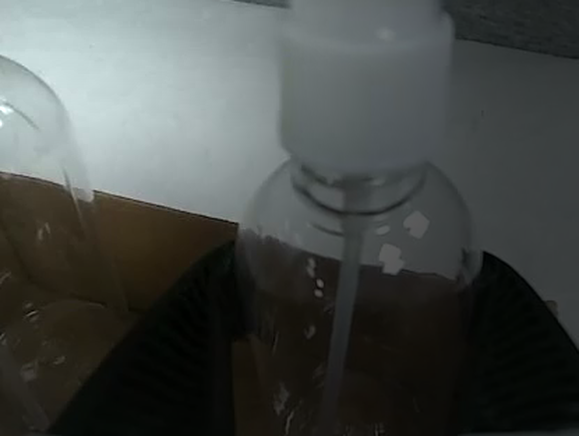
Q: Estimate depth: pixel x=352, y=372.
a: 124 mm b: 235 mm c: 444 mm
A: a
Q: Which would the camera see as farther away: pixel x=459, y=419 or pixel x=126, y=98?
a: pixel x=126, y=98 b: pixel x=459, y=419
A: a
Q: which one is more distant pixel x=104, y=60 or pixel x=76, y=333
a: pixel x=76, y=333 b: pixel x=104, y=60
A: b
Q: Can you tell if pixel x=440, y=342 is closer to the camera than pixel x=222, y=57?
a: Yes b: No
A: a
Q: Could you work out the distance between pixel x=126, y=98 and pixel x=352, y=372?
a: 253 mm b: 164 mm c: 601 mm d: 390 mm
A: b
